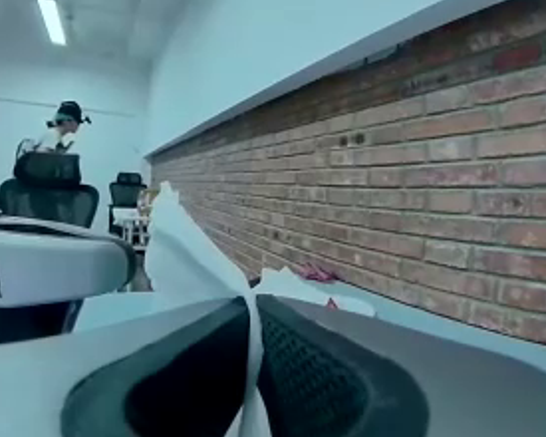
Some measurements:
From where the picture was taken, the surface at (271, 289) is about 73 cm away.
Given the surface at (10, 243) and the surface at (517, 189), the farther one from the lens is the surface at (517, 189).
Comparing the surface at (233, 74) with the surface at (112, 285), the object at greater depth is the surface at (233, 74).
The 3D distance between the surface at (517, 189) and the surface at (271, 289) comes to 57 cm.
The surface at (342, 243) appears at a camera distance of 95 cm.
